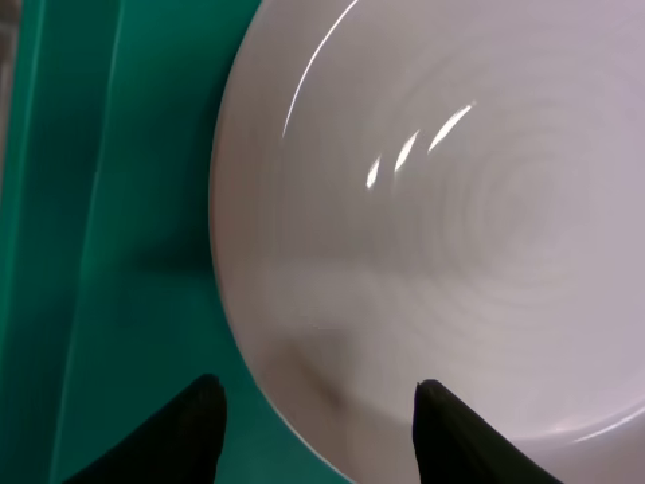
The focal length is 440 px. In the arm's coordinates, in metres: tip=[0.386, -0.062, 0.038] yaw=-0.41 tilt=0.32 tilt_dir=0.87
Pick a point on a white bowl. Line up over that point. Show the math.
White bowl: pixel (483, 167)
Spot straight below the gripper: (306, 341)
Offset right in the image ≈ 0.050 m
Offset up in the image ≈ 0.051 m
Image right, in the arm's axes = (cos(yaw), sin(yaw)) = (cos(-0.41), sin(-0.41)) = (0.917, -0.399)
Image up, in the arm's axes = (-sin(yaw), cos(yaw)) = (0.399, 0.917)
Move = offset right · image right + offset up · image up = 0.050 · (0.917, -0.399) + 0.051 · (0.399, 0.917) = (0.066, 0.027) m
New position = tip + move = (0.386, -0.062) + (0.066, 0.027) = (0.452, -0.035) m
Distance to move = √(0.066² + 0.027²) = 0.071 m
Already lined up (within 0.02 m)? 0.071 ≥ 0.02, so no
